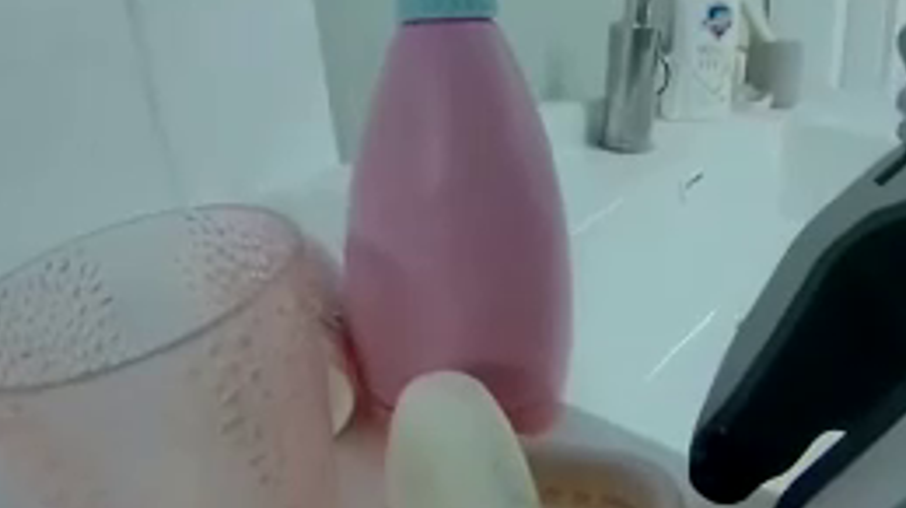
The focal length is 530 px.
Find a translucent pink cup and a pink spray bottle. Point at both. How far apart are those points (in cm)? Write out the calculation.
Translucent pink cup: pixel (141, 376), depth: about 7.2 cm
Pink spray bottle: pixel (453, 268), depth: about 14.4 cm
Gap across the image: about 4.7 cm
Depth gap = 14.4 - 7.2 = 7.2 cm
Total distance = sqrt(gap across the image^2 + depth gap^2) = sqrt(4.7^2 + 7.2^2) = 8.6 cm
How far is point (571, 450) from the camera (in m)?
0.17
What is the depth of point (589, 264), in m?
0.34
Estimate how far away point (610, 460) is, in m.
0.17
